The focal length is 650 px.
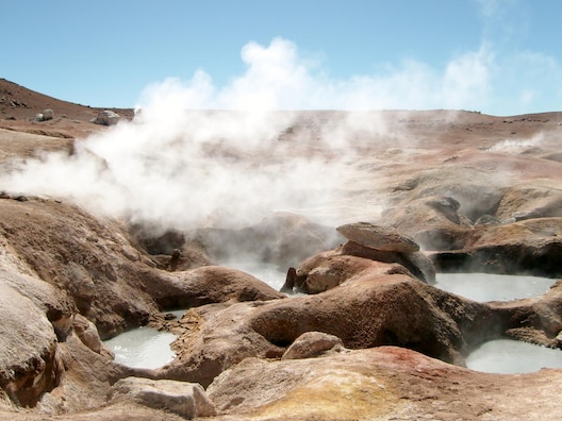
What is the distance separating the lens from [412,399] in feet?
32.9

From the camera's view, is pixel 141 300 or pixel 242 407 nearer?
pixel 242 407

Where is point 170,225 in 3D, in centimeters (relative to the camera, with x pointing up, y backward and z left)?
(-61, -2582, 438)

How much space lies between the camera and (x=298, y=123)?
7826 centimetres

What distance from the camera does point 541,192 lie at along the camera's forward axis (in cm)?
3077

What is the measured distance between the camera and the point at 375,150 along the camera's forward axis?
191 ft

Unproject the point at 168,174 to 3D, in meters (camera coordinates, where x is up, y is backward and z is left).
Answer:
(1.69, -30.80, 5.33)

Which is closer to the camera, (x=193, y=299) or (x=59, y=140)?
(x=193, y=299)

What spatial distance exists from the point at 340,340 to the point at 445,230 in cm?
1509

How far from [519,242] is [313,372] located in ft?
52.3

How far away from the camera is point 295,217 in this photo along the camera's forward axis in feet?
93.5

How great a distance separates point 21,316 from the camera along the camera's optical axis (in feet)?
39.0

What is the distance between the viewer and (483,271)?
24.7m

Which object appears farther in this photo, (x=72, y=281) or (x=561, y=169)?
(x=561, y=169)

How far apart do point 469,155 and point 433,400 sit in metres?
35.7

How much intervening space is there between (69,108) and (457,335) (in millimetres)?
68998

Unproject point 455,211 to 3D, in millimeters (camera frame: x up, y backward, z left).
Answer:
(-26, -30407, -8222)

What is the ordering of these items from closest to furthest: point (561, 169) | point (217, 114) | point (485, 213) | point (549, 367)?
1. point (549, 367)
2. point (485, 213)
3. point (561, 169)
4. point (217, 114)

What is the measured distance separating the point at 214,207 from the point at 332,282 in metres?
9.44

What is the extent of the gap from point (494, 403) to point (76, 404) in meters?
7.49

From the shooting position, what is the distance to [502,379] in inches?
451

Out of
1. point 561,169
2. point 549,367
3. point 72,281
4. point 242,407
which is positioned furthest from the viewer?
point 561,169

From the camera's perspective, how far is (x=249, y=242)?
27545 mm
